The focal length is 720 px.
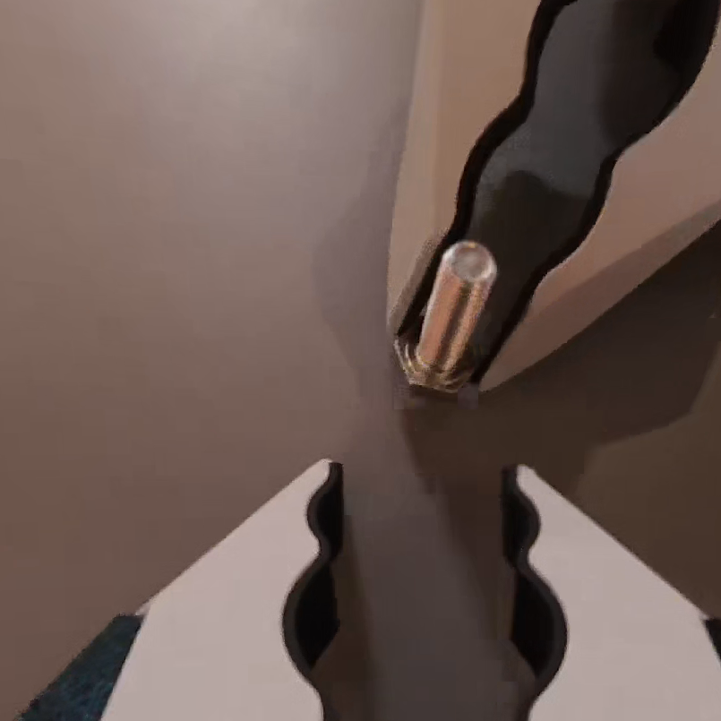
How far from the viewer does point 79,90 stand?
20.9 centimetres

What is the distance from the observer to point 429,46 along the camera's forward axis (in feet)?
0.477

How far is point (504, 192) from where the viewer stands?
0.195m

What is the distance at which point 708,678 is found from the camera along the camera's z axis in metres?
0.075
